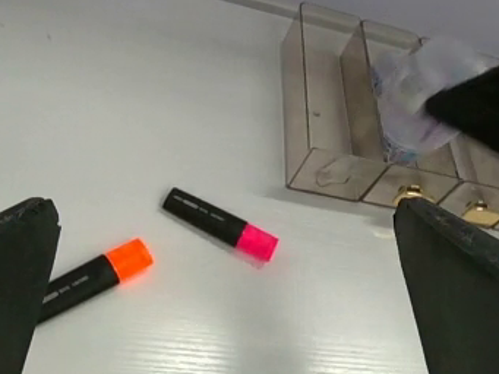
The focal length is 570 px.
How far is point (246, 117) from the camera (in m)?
0.600
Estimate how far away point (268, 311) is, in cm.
47.3
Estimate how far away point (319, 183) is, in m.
0.554
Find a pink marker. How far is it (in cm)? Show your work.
Position in the image: (186, 206)
Edge pixels: (167, 196), (273, 252)
Apparent span = √((273 - 167)² + (252 - 196)²) = 120 px
Actual span ≈ 10.3 cm
Distance from the camera = focal length · actual span / apparent span = 570 · 10.3 / 120 = 48.9 cm
